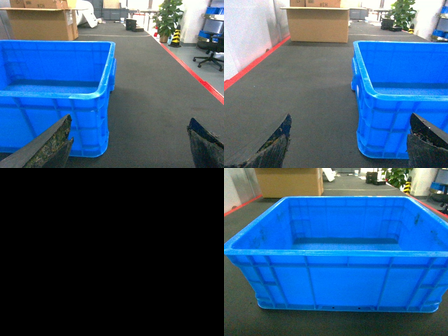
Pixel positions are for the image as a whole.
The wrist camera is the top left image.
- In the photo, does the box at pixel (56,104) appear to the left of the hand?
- Yes
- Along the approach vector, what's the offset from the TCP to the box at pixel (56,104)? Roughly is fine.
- The forward offset of the box at pixel (56,104) from the gripper's fingertips along the gripper's pointing direction is 10 cm.
